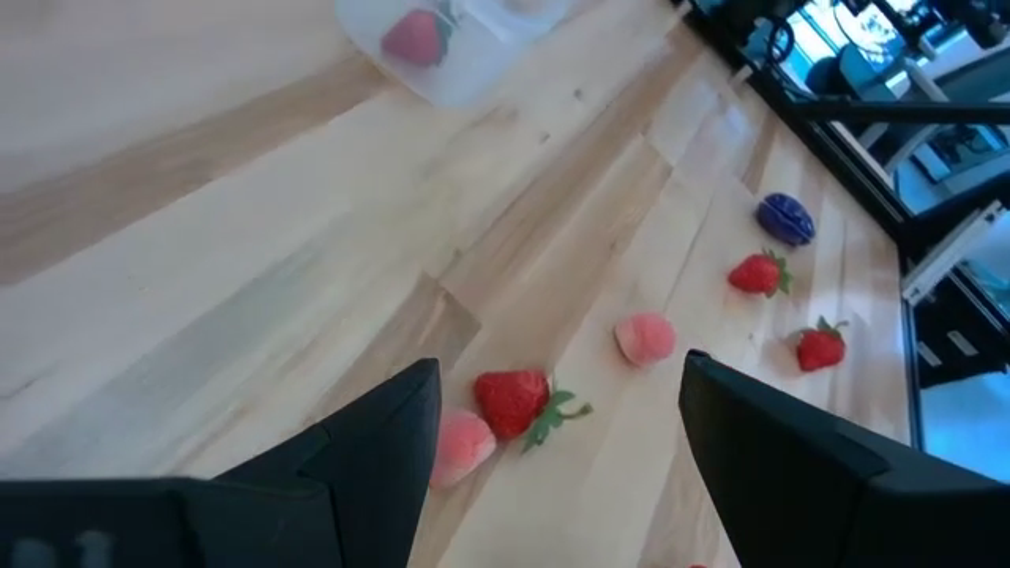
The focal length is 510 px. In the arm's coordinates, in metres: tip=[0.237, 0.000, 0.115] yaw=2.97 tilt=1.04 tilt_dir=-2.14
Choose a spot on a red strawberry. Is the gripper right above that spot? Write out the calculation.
Red strawberry: at (822, 341)
Going straight down, the gripper lands at: (358, 484)
Offset right in the image ≈ 0.334 m
Offset up in the image ≈ 0.138 m
Image right, in the arm's axes = (cos(yaw), sin(yaw)) = (cos(2.97), sin(2.97)) = (-0.985, 0.171)
Image up, in the arm's axes = (-sin(yaw), cos(yaw)) = (-0.171, -0.985)
Move = offset right × image right + offset up × image up = 0.334 × (-0.985, 0.171) + 0.138 × (-0.171, -0.985) = (-0.353, -0.079) m
New position = tip + move = (0.237, 0.000) + (-0.353, -0.079) = (-0.116, -0.079) m
Length of the move = √((-0.353)² + (-0.079)²) = 0.362 m
Lined up (within 0.02 m)? 0.362 ≥ 0.02, so no
